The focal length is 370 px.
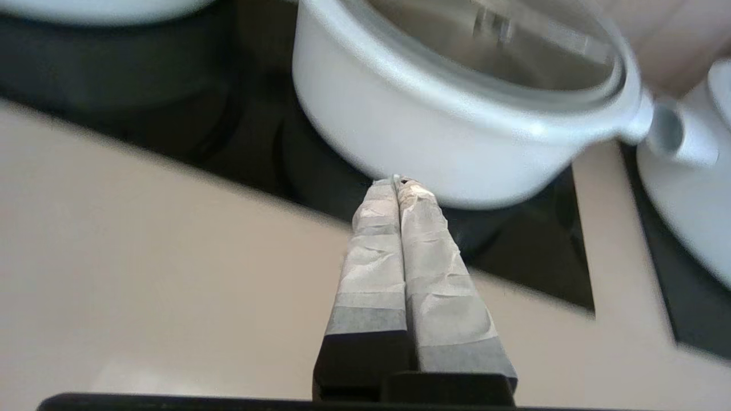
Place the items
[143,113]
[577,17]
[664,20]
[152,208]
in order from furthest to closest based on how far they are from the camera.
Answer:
1. [664,20]
2. [577,17]
3. [143,113]
4. [152,208]

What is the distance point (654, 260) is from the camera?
1.225ft

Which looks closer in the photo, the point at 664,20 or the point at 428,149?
the point at 428,149

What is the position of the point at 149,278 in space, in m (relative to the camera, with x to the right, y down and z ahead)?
(-0.147, 0.048, 0.245)

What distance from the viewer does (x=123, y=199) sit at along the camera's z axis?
271mm

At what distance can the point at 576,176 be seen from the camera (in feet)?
1.377

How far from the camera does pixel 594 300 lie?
12.83 inches

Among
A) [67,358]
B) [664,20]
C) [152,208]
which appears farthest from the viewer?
[664,20]

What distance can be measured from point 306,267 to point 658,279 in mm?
347

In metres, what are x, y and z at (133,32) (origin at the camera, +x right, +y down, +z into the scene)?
(-0.239, -0.178, 0.369)

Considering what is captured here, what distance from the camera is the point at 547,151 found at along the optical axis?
286mm

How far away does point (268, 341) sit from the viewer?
0.242 meters

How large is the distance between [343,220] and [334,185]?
0.037 m

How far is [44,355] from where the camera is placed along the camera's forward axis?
20.8 centimetres

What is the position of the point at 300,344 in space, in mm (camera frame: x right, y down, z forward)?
(-45, 92, 245)

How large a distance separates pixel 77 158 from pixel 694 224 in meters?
0.570

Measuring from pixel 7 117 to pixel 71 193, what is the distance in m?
0.093

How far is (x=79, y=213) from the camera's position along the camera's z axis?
257mm

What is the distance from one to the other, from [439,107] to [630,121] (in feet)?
0.553

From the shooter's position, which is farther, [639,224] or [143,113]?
[639,224]

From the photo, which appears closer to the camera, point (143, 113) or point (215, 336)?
point (215, 336)

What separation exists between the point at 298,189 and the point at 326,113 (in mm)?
71

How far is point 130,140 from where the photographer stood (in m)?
0.299
